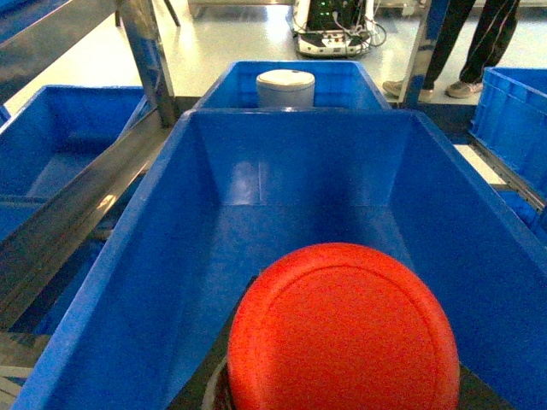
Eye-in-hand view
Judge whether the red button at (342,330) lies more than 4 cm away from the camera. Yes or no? Yes.
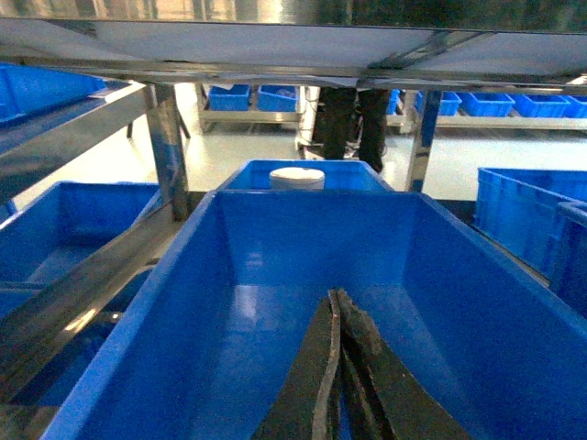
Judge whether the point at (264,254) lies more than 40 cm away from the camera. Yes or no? Yes.
